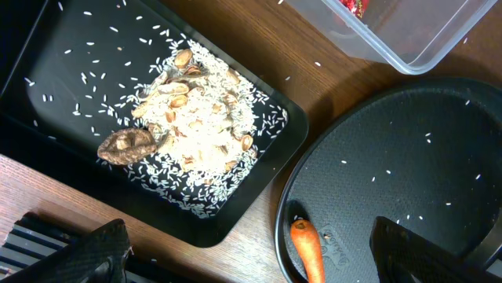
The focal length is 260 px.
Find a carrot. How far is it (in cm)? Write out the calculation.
Location: (303, 232)
Edge pixels: (300, 255), (320, 247)
Apparent size = sqrt((320 - 300)^2 + (255 - 247)^2) = 22 px
Real size: about 2.8 cm
Distance from the camera = focal length * real size / apparent size = 260 * 2.8 / 22 = 33.1 cm
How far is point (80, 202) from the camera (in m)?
0.289
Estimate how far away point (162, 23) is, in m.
0.237
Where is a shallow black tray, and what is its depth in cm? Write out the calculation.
Location: (63, 157)
Edge pixels: (23, 50), (277, 172)
Apparent size = sqrt((277 - 23)^2 + (172 - 50)^2) = 282 px
Real size: about 26.4 cm
Distance from the camera = focal length * real size / apparent size = 260 * 26.4 / 282 = 24.3 cm
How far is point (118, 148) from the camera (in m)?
0.246
